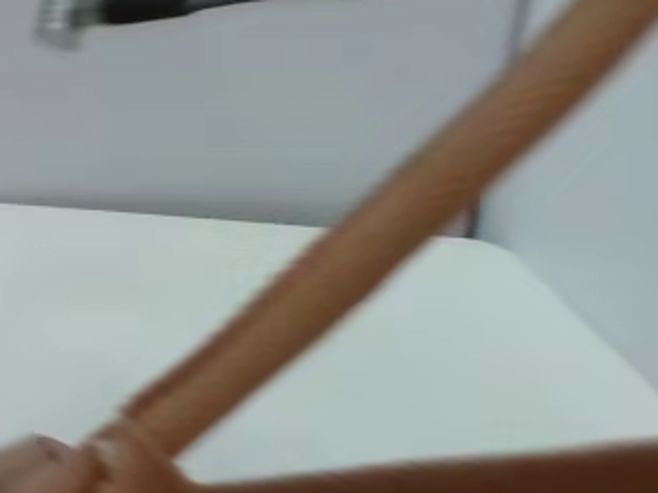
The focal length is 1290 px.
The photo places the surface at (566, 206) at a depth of 82.4 centimetres.
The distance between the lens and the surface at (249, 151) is 88.2 centimetres.
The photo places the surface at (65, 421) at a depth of 54.4 centimetres.
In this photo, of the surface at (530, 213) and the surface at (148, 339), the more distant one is the surface at (530, 213).
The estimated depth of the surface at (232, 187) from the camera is 88.9 centimetres.
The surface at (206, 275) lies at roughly 74.1 centimetres from the camera.
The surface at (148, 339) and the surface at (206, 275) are 10.4 centimetres apart.
